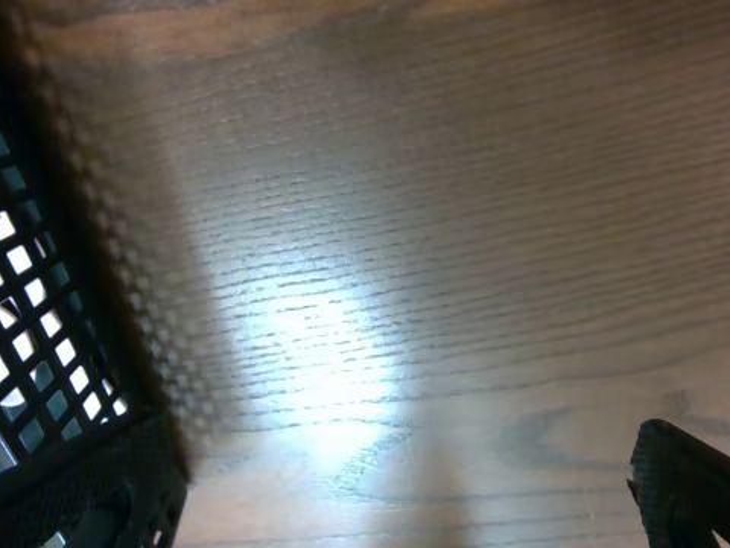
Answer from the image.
Q: Straight-line distance, gripper fingertips to the black basket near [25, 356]?
A: 139 mm
